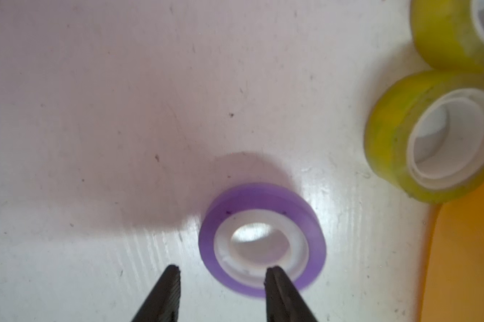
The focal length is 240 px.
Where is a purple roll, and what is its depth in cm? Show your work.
Position in the image: (255, 204)
Opposite edges: (199, 251), (320, 227)
Apparent span = sqrt((320 - 199)^2 + (251 - 227)^2) = 123 px
Actual span: about 5.3 cm
Depth = focal length * actual span / apparent span = 240 * 5.3 / 123 = 10.3 cm
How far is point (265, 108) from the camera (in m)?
0.099
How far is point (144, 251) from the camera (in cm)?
11.5
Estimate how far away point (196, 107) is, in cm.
9.8
